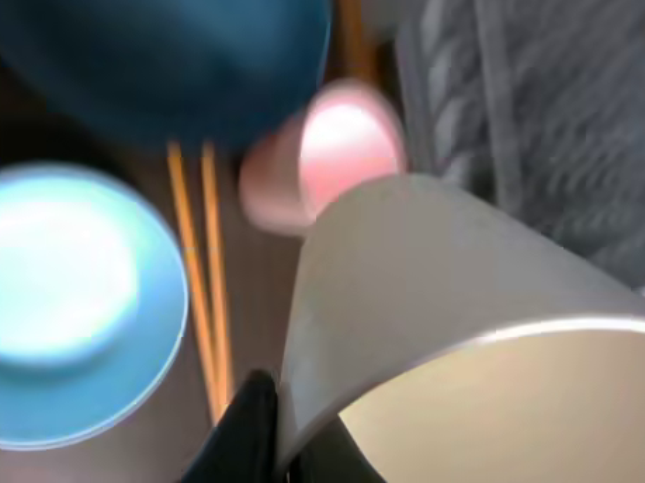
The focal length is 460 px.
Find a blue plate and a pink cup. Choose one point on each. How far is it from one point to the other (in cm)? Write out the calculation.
Blue plate: at (179, 59), depth ~ 27.1 cm
Pink cup: at (335, 148), depth ~ 23.9 cm
Difference across the image ~ 10.6 cm
Depth difference = 27.1 - 23.9 = 3.2 cm
Total distance = sqrt(difference across the image**2 + depth difference**2) = sqrt(10.6**2 + 3.2**2) = 11.1 cm
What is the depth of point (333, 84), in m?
0.348
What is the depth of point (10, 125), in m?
0.230
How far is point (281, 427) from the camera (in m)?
0.069
